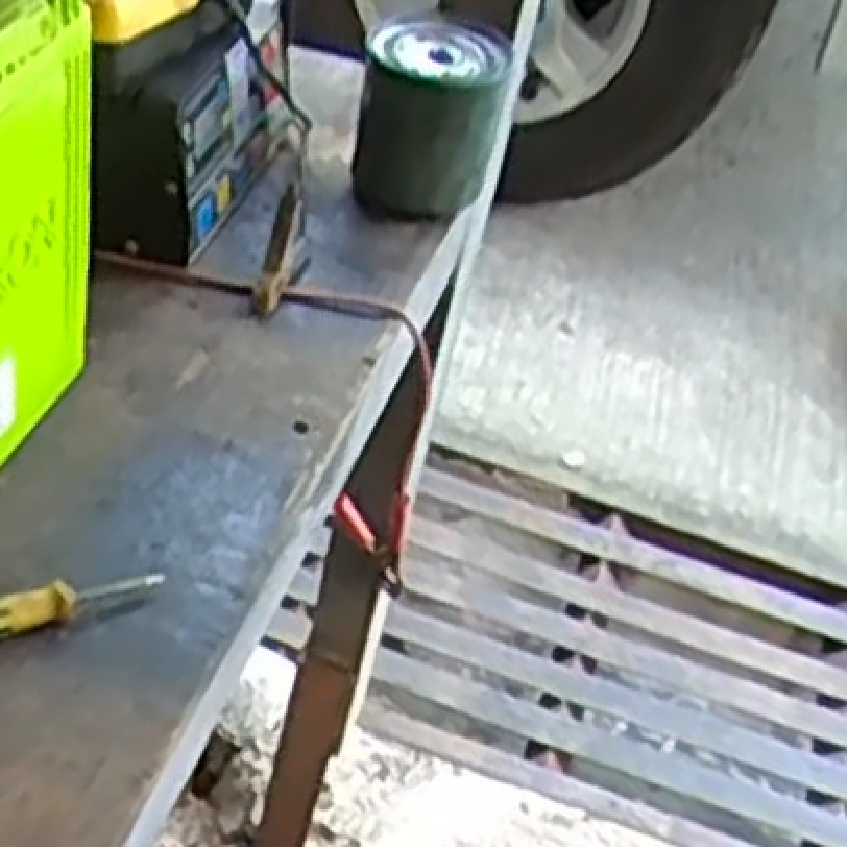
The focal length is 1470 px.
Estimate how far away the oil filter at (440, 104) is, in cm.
84.9
